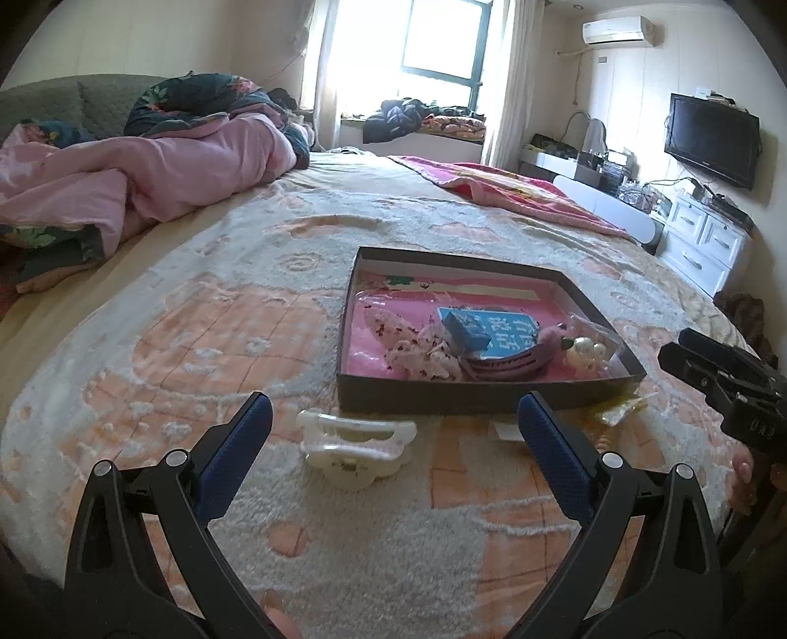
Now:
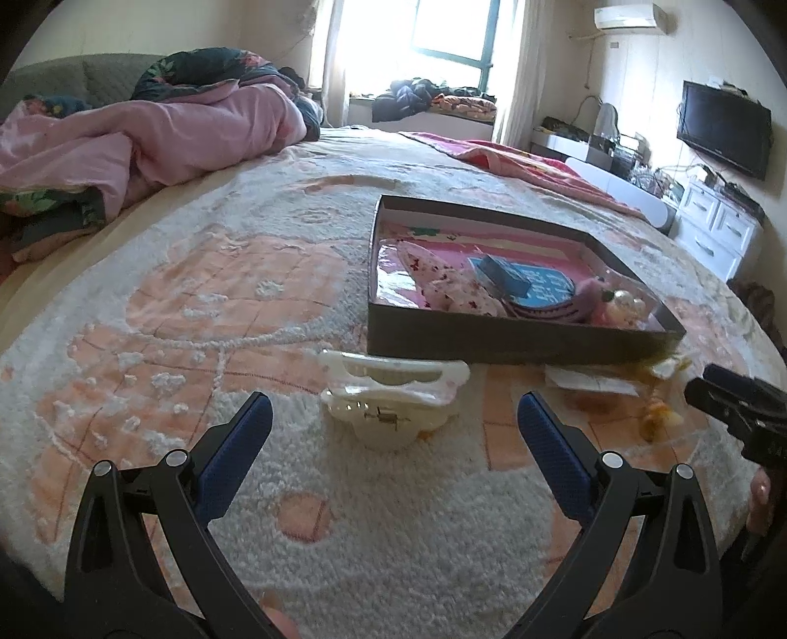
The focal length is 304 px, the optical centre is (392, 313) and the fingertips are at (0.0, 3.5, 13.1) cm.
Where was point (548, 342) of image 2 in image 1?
[496, 399]
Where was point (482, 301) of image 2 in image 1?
[436, 364]
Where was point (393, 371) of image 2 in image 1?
[355, 430]
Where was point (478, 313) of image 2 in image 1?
[428, 380]
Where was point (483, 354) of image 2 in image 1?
[438, 408]
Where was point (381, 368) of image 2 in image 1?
[346, 428]
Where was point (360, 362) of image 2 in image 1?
[330, 422]
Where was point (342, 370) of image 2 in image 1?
[315, 430]
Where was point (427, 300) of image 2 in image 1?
[389, 364]
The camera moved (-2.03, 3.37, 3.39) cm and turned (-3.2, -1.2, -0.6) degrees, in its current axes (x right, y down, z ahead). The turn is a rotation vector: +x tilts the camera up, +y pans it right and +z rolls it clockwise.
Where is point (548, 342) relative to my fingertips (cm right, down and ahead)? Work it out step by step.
Match in image 1: (496, 399)
Lens distortion: too large to triangulate
Estimated depth ≈ 18.0 cm
Right of the camera ≈ 10.2 cm
Down from the camera ≈ 1.9 cm
Offset = (right, down, depth) - fingertips = (10.2, 1.9, 18.0) - (0.0, 3.5, 13.1) = (10.2, -1.6, 4.9) cm
Between the fingers? no
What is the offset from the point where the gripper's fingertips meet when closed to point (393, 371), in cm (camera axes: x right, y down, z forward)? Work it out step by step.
Match in image 1: (355, 430)
Lens distortion: too large to triangulate
Estimated depth ≈ 14.4 cm
Right of the camera = (x - centre x) · depth / focal length = (393 - 392) · 14.4 / 304 = 0.0 cm
Down from the camera = (y - centre y) · depth / focal length = (371 - 313) · 14.4 / 304 = 2.7 cm
Offset = (right, down, depth) - fingertips = (0.0, 2.7, 14.4) - (0.0, 3.5, 13.1) = (0.0, -0.8, 1.3) cm
Between the fingers? maybe
